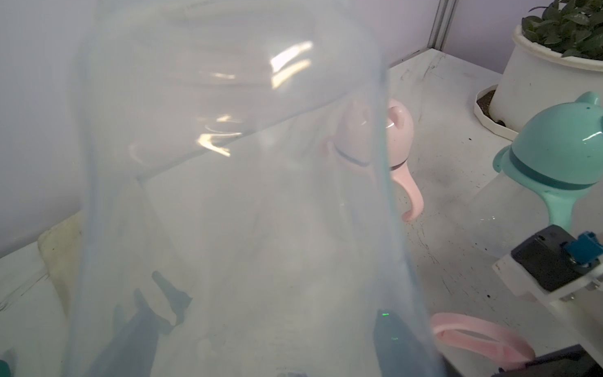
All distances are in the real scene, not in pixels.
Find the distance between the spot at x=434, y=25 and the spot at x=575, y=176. Estimated: 64 cm.
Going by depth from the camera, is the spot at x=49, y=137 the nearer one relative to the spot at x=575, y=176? No
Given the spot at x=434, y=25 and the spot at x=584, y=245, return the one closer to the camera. That's the spot at x=584, y=245.
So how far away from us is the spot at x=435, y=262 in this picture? Approximately 39 cm.
